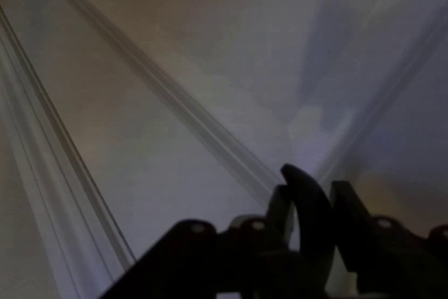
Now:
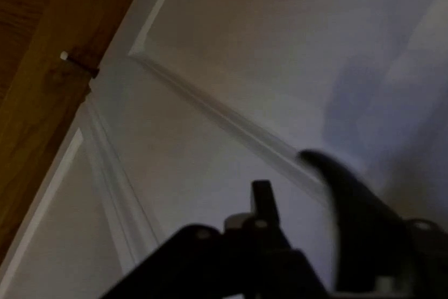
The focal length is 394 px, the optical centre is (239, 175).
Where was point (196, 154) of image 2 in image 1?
[115, 107]
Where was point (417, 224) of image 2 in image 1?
on the gripper
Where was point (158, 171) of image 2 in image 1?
[74, 118]
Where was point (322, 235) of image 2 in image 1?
[235, 212]
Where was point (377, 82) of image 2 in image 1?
[296, 67]
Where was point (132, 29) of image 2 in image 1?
out of view
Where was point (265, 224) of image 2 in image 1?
on the gripper
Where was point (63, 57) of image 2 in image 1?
out of view
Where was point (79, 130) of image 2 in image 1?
out of view
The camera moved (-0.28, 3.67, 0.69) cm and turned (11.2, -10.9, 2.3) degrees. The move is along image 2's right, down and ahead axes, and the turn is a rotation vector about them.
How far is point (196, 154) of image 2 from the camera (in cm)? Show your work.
In image 1: (115, 107)
Lens distortion: small
With the camera's turn undone = (115, 107) rotated by (-11.2, 10.9, -2.3) degrees = (194, 189)
Disparity in y = 189 − 154 = 35 px
Pixels from centre = 189 − 175 = 14 px
Depth = (focal length × move down − pixels from centre × move ahead) ÷ disparity = (394 × 3.67 − 14 × 0.69) ÷ 35 = (1445.98 − 9.66) ÷ 35 = 1436.32 ÷ 35 = 41.0 cm
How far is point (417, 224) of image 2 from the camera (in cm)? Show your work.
In image 1: it moves with the camera, so can't triangulate
Depth ≈ 12.9 cm
